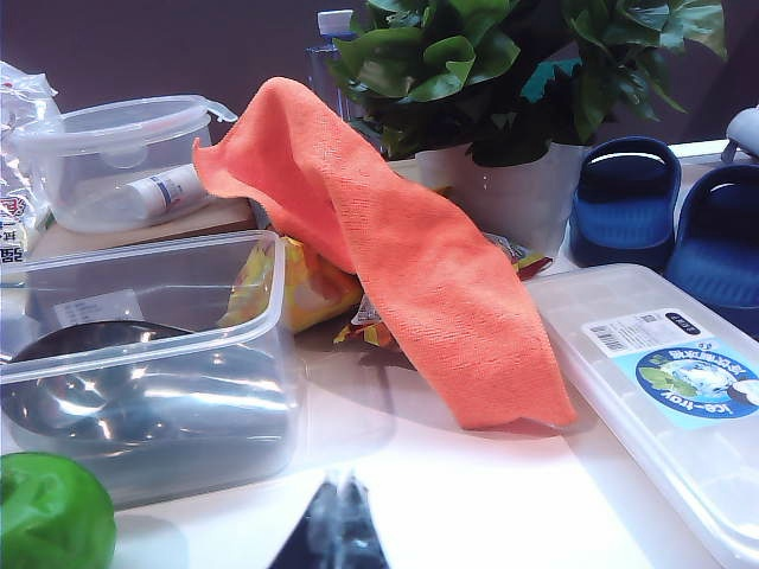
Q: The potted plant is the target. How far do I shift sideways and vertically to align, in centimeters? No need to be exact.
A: 5 to the right, then 2 up
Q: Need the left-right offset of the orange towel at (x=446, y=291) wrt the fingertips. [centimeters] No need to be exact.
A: 4 to the right
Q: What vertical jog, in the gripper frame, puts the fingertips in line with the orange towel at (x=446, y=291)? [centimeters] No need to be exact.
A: 9 down
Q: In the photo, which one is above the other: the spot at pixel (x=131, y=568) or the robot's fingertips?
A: the robot's fingertips
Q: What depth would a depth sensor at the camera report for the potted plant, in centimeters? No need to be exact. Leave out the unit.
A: 32
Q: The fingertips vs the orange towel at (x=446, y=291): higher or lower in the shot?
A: lower
